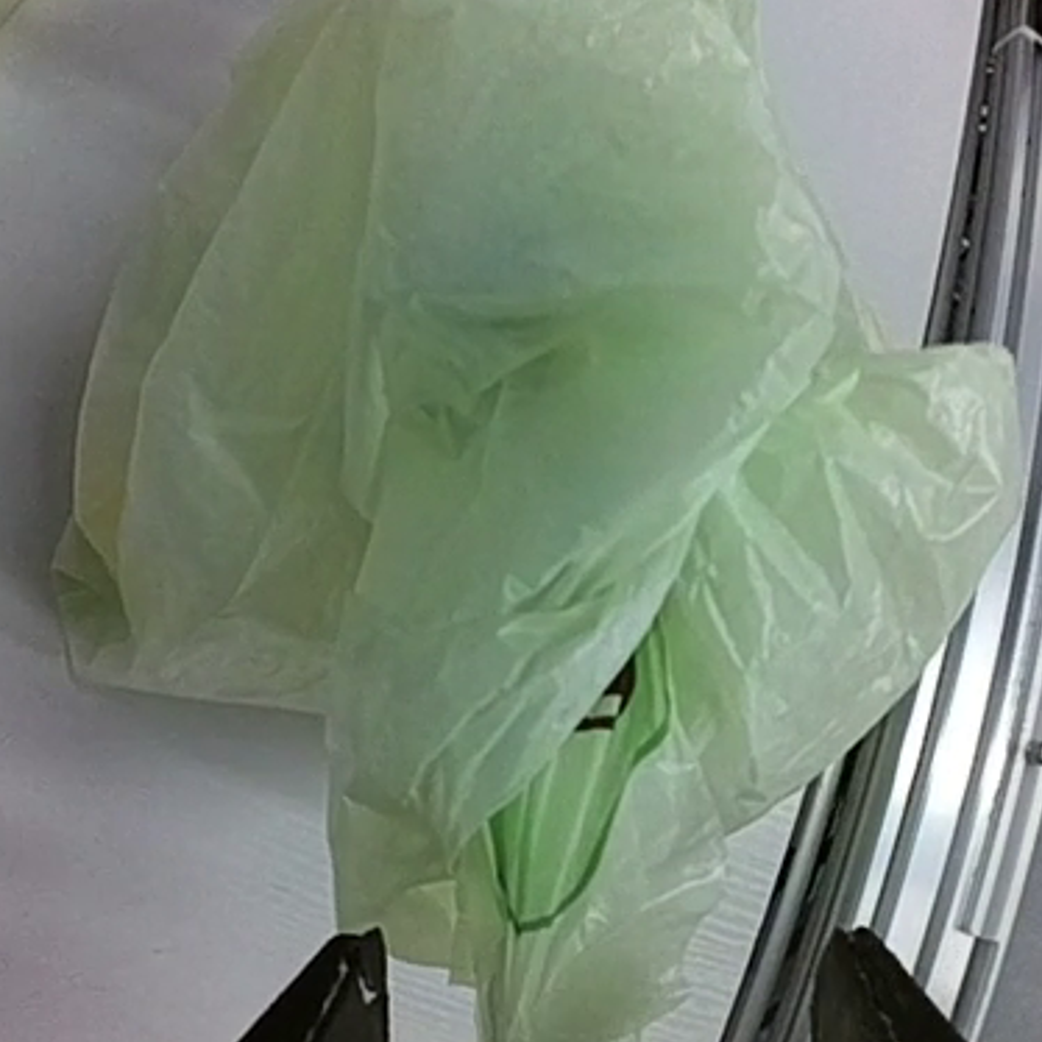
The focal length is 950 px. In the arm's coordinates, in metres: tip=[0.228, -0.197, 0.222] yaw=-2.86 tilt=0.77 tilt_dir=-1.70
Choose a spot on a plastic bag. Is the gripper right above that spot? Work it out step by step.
Plastic bag: pixel (603, 600)
Where the gripper would land: (364, 815)
Error right in the picture ≈ 0.000 m
Error up in the picture ≈ 0.042 m
Picture right, in the arm's axes = (cos(yaw), sin(yaw)) = (cos(-2.86), sin(-2.86)) = (-0.961, -0.278)
Picture up, in the arm's axes = (-sin(yaw), cos(yaw)) = (0.278, -0.961)
Move = error right × picture right + error up × picture up = 0.000 × (-0.961, -0.278) + 0.042 × (0.278, -0.961) = (0.012, -0.040) m
Goal = tip + move = (0.228, -0.197) + (0.012, -0.040) = (0.240, -0.237) m
Distance to move = √(0.012² + (-0.040)²) = 0.042 m
Lined up (within 0.02 m)? 0.042 ≥ 0.02, so no
